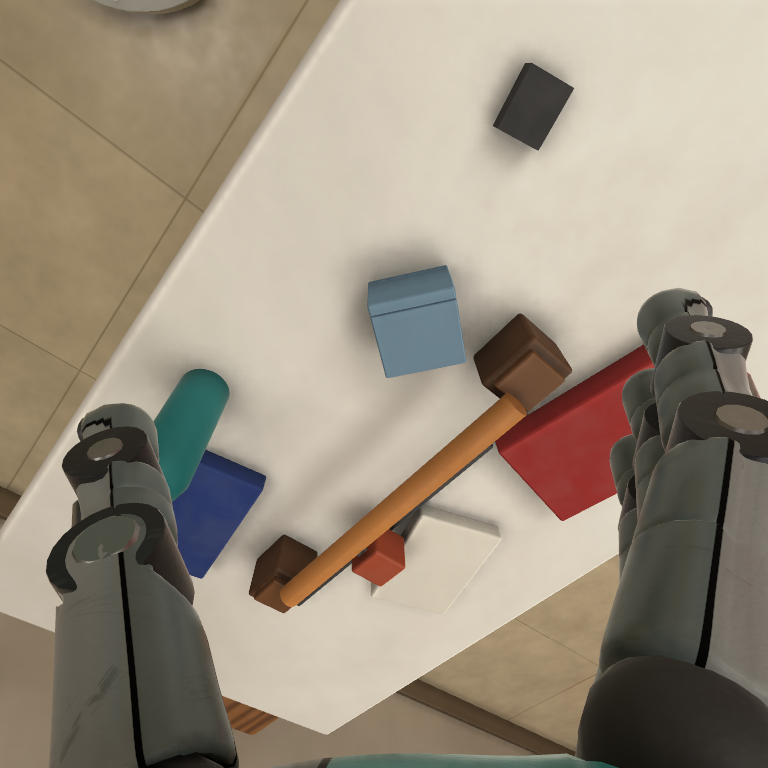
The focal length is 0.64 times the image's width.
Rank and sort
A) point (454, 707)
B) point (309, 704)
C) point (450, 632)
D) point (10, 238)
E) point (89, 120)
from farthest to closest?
point (454, 707)
point (10, 238)
point (89, 120)
point (309, 704)
point (450, 632)

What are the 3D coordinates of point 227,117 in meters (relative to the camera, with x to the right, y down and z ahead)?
(-0.335, -0.571, 1.080)

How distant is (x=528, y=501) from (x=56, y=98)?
1.223 metres

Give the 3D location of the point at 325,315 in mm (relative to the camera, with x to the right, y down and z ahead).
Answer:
(-61, -71, 523)

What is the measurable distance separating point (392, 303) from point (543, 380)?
0.165 meters

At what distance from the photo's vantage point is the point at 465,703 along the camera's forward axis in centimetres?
235.5

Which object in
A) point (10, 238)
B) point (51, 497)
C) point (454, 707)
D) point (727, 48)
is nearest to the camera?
point (727, 48)

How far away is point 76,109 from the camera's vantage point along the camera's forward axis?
1.070m

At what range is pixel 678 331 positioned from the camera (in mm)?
89

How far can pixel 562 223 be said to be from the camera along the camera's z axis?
0.475 m

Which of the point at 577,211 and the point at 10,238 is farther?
the point at 10,238

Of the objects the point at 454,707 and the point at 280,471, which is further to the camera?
the point at 454,707

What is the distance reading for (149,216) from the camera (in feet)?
3.896

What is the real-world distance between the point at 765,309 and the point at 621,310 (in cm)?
15.0

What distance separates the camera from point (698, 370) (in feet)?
0.259

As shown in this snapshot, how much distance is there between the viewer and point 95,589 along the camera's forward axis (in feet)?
0.237

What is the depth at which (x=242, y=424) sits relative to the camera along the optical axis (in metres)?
0.596

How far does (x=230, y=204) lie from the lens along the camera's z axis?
0.463 metres

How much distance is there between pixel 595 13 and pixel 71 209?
1.197 m

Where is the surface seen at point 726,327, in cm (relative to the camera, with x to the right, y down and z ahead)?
(6.1, -1.0, 8.9)

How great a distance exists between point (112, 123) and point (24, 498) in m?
0.836

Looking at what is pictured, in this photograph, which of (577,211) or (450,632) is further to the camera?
(450,632)

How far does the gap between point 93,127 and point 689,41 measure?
1.144 meters
